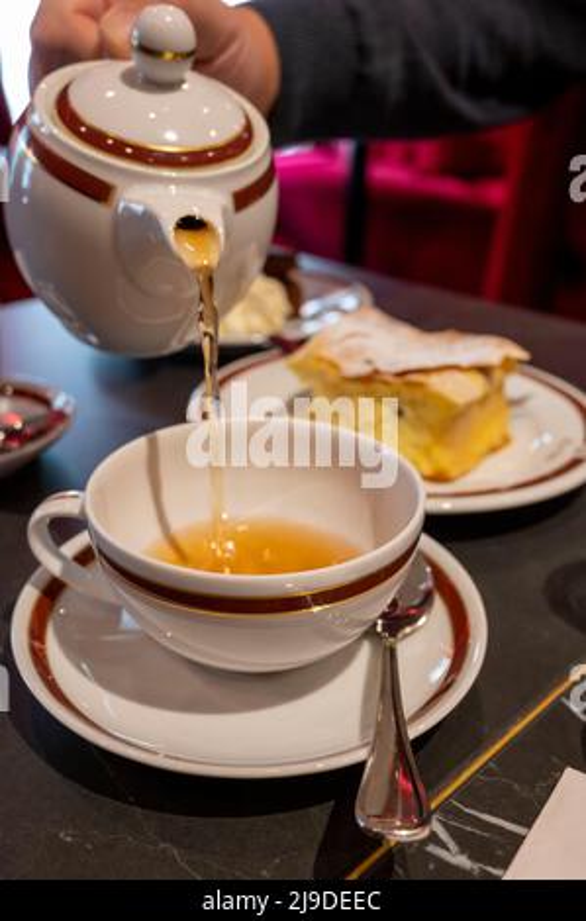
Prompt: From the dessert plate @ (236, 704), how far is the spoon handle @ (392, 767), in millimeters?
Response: roughly 64 millimeters

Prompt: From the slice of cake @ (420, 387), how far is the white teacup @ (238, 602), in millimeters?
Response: roughly 228 millimeters

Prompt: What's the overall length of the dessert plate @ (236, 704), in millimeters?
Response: roughly 147 millimeters

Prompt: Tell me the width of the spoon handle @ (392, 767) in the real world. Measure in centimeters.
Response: roughly 1.5 centimeters

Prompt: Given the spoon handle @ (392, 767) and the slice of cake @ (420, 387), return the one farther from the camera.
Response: the slice of cake

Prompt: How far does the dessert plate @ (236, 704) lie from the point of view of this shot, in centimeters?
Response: roughly 45.6 centimeters

